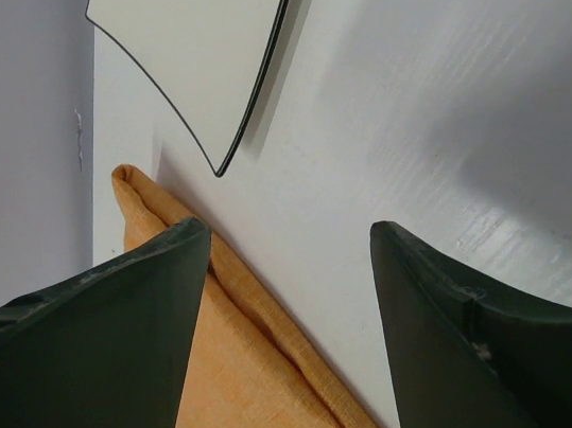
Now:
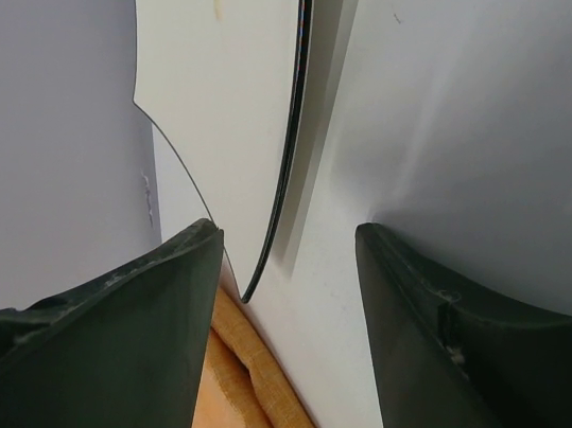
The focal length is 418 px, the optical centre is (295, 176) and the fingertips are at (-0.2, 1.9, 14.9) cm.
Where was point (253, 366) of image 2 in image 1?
[214, 254]
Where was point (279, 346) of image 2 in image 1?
[241, 233]
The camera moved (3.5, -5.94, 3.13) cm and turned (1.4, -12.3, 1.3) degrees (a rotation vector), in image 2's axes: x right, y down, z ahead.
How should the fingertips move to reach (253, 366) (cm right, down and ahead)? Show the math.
Match in image 1: (214, 254)
Lens distortion: small
Corrected for the turn = (214, 254) rotated by (-1.4, 12.3, -1.3) degrees = (306, 264)
Shift in y = 264 - 366 = -102 px
Pixels from centre = 264 - 176 = 88 px
Depth = (focal length · move down - pixels from centre · move ahead) / shift = (418 · (-5.94) - 88 · 3.13) / (-102) = (-2482.92 - 275.44) / (-102) = -2758.36 / (-102) = 27.0 cm
Right of the camera = (x - centre x) · depth / focal length = (253 - 295) · 27.0 / 418 = -2.7 cm
Down from the camera = (y - centre y) · depth / focal length = (366 - 176) · 27.0 / 418 = 12.3 cm
Offset = (right, down, depth) - fingertips = (-2.7, 12.3, 27.0) - (-0.2, 1.9, 14.9) = (-2.5, 10.4, 12.1) cm
Would closing now pinch that exact spot? no
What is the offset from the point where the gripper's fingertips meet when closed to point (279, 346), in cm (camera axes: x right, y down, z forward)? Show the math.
Match in image 1: (241, 233)
Lens distortion: small
Corrected for the turn = (241, 233) rotated by (-1.4, 12.3, -1.3) degrees = (333, 243)
Shift in y = 243 - 346 = -103 px
Pixels from centre = 243 - 176 = 67 px
Depth = (focal length · move down - pixels from centre · move ahead) / shift = (418 · (-5.94) - 67 · 3.13) / (-103) = (-2482.92 - 209.71) / (-103) = -2692.63 / (-103) = 26.1 cm
Right of the camera = (x - centre x) · depth / focal length = (279 - 295) · 26.1 / 418 = -1.0 cm
Down from the camera = (y - centre y) · depth / focal length = (346 - 176) · 26.1 / 418 = 10.6 cm
Offset = (right, down, depth) - fingertips = (-1.0, 10.6, 26.1) - (-0.2, 1.9, 14.9) = (-0.8, 8.7, 11.2) cm
Would closing now pinch that exact spot? no
